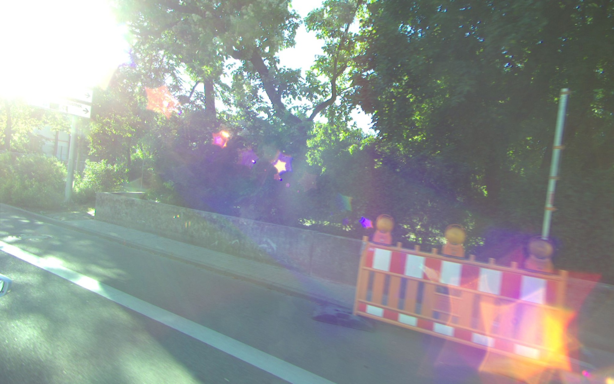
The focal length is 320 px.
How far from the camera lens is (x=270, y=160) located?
8.54 metres

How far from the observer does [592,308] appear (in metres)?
3.96

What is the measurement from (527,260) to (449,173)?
2.02 metres

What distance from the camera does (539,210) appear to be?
5476mm

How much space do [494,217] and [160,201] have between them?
8.67 m

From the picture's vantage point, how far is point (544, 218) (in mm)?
5353

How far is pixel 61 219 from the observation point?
886 centimetres

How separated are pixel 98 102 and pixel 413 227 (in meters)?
14.4

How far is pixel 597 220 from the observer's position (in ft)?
15.9

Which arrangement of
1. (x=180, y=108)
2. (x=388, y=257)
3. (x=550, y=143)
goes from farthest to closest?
(x=180, y=108)
(x=550, y=143)
(x=388, y=257)

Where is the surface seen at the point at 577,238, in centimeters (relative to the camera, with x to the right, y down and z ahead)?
(426, 57, 499)

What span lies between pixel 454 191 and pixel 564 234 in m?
1.97

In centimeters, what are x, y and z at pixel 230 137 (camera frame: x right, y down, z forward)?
(-247, -194, 1000)

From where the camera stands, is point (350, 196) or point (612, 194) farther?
point (350, 196)

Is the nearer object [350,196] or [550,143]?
[350,196]

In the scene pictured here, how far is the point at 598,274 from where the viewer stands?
16.0 feet

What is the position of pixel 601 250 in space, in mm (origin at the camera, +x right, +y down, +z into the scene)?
(4444, 724, 4791)

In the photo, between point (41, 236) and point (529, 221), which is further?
point (41, 236)

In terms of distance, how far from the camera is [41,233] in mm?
7225

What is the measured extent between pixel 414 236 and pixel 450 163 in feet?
5.22

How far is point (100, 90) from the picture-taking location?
51.8ft

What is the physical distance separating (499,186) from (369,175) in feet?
11.0

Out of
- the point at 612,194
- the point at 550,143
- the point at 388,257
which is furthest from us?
the point at 550,143
